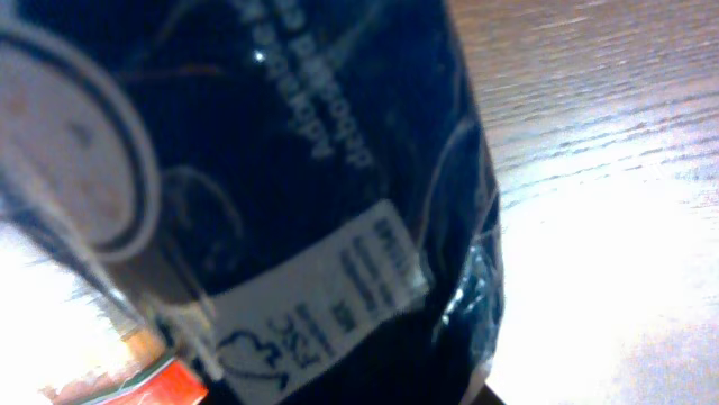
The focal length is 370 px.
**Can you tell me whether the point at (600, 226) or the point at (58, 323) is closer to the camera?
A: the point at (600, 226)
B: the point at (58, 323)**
B

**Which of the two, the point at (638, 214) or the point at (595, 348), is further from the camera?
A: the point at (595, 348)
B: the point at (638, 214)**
A

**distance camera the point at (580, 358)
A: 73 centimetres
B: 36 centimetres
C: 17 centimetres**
C

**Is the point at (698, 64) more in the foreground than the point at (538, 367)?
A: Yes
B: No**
A

